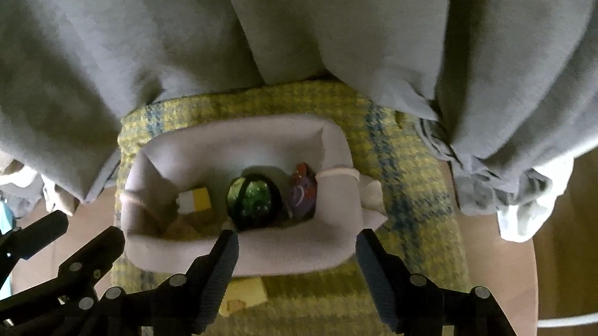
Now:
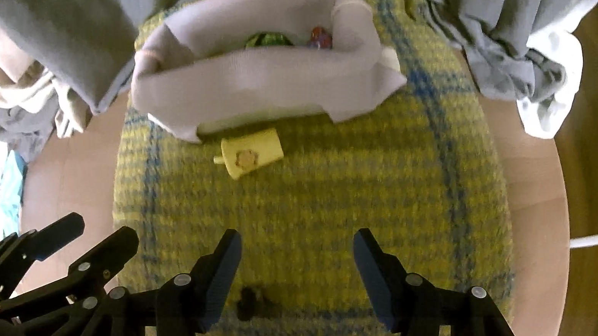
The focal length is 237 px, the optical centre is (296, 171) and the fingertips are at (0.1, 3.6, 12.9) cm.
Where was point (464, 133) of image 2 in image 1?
[437, 262]
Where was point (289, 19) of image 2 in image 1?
[274, 157]
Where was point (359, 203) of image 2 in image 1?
[333, 335]
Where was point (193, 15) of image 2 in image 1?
[176, 149]
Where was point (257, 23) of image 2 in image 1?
[243, 157]
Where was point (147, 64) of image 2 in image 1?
[134, 214]
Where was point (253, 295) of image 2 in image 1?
out of view
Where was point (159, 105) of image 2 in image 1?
[151, 265]
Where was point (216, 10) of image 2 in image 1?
[200, 144]
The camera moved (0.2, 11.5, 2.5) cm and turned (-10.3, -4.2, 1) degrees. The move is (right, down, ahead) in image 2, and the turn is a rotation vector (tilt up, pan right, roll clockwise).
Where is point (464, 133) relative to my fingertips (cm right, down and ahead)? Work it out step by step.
Match in image 1: (437, 262)
Lens distortion: too large to triangulate
Depth by eye ≈ 23.0 cm
Right of the camera ≈ 20.2 cm
Down from the camera ≈ -4.6 cm
Offset = (right, down, depth) − fingertips = (20.2, -4.6, 23.0) − (0.1, 3.6, 12.9) = (20.1, -8.2, 10.1) cm
Between the fingers? no
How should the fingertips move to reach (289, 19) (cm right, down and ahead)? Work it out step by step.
Match in image 1: (274, 157)
Lens distortion: too large to triangulate
Depth by eye ≈ 23.0 cm
Right of the camera ≈ -0.8 cm
Down from the camera ≈ -17.5 cm
Offset = (right, down, depth) − fingertips = (-0.8, -17.5, 23.0) − (0.1, 3.6, 12.9) = (-0.9, -21.1, 10.1) cm
Between the fingers? no
